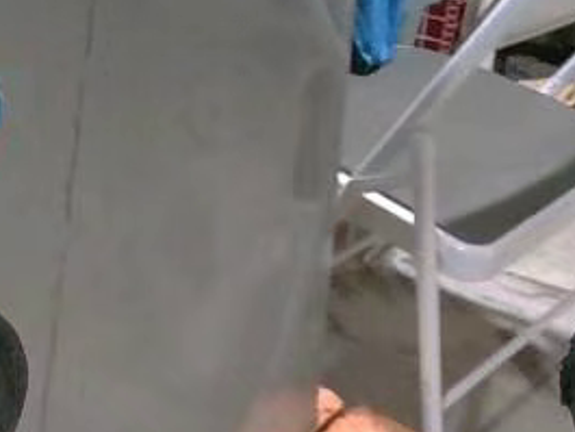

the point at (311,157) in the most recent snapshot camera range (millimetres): 678
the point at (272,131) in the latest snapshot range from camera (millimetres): 596
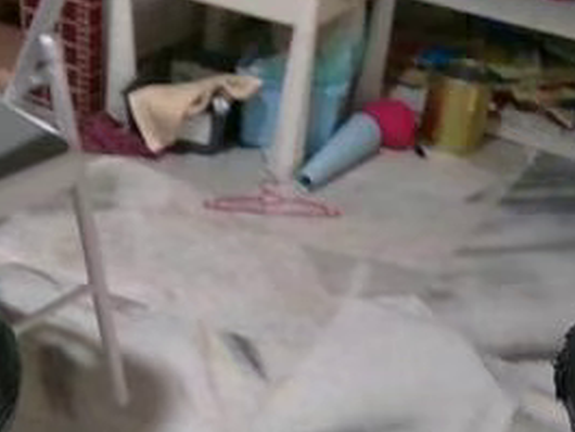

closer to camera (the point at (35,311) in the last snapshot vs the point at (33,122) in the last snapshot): point at (33,122) in the last snapshot
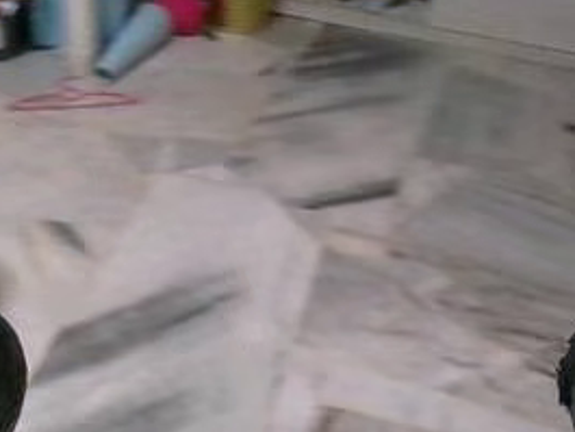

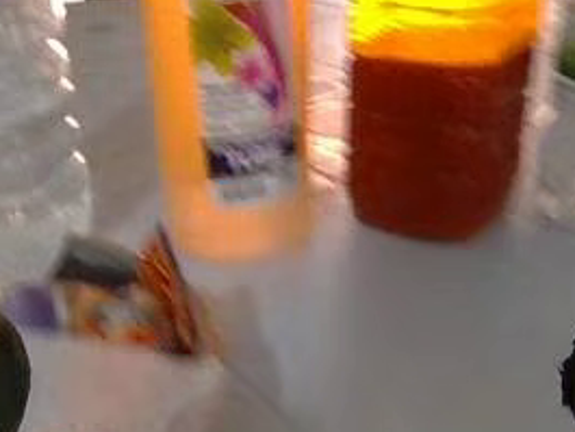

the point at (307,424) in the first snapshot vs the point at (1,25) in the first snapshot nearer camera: point at (1,25) in the first snapshot
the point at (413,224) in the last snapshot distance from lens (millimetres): 310
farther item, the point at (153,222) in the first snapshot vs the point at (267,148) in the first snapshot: point at (267,148) in the first snapshot
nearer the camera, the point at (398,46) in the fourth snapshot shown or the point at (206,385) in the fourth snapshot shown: point at (206,385) in the fourth snapshot shown
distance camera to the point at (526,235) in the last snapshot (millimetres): 304
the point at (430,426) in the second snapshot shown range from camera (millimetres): 1211
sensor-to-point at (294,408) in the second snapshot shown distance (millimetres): 1206
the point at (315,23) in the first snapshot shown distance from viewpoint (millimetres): 611
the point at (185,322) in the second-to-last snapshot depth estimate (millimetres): 1217
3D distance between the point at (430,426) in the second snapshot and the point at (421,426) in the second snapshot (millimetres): 12
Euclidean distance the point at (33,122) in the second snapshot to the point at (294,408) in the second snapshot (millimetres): 518
